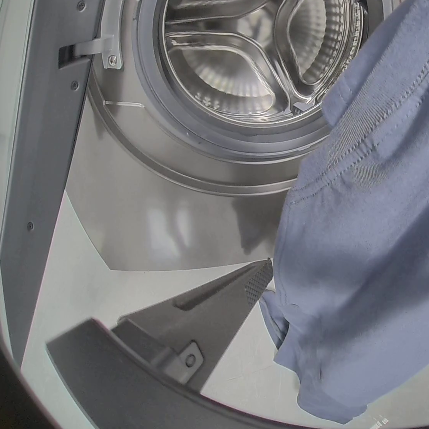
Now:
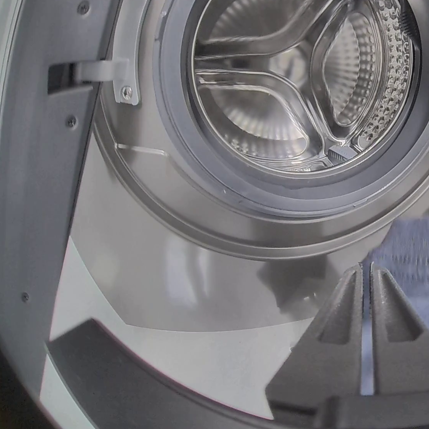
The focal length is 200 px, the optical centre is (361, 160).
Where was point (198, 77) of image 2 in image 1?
[171, 40]
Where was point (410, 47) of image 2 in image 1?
[361, 10]
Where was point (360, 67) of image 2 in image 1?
[327, 27]
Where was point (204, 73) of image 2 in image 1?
[177, 35]
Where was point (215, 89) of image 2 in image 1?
[187, 50]
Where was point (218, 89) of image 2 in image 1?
[190, 49]
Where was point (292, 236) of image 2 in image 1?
[248, 176]
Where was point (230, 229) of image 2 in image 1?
[195, 168]
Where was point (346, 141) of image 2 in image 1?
[311, 98]
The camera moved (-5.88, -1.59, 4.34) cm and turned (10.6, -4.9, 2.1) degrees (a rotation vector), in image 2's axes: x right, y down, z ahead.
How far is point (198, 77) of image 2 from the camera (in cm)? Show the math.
Same point in image 1: (171, 40)
Lens distortion: too large to triangulate
Depth by eye ≈ 32.9 cm
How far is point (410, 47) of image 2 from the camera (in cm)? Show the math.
Same point in image 1: (361, 10)
Lens distortion: too large to triangulate
Depth by eye ≈ 28.8 cm
